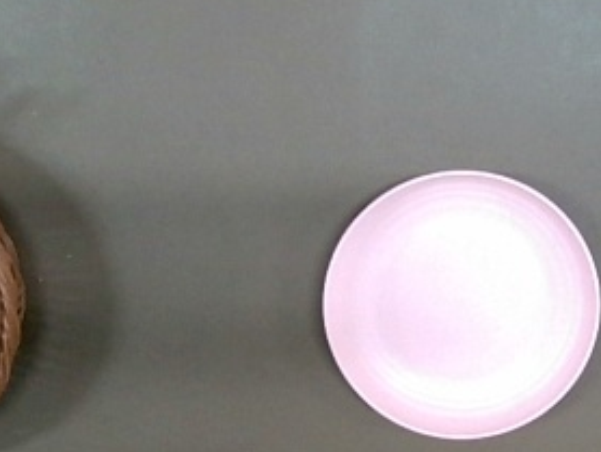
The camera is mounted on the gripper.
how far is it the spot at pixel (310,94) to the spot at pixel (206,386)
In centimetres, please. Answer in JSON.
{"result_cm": 23.0}
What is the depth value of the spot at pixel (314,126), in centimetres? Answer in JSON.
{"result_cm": 60.1}
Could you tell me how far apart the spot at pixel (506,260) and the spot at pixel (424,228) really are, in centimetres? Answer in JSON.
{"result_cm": 6.3}
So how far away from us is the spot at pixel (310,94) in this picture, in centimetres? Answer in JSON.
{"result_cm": 59.8}
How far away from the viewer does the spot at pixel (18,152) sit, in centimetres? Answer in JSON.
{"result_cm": 64.3}
